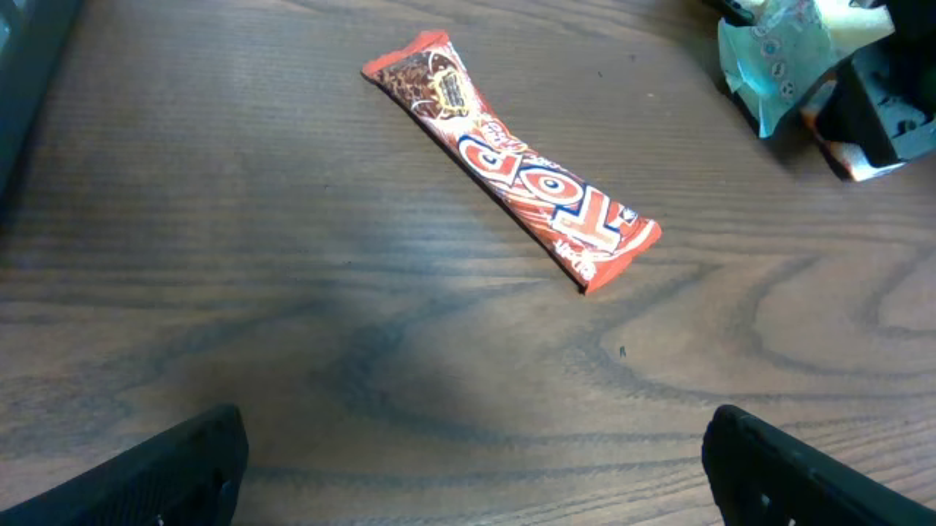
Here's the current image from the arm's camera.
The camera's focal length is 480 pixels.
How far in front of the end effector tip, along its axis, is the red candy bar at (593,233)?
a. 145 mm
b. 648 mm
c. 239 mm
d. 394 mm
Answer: a. 145 mm
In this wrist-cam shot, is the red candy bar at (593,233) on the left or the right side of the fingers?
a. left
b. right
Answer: b. right
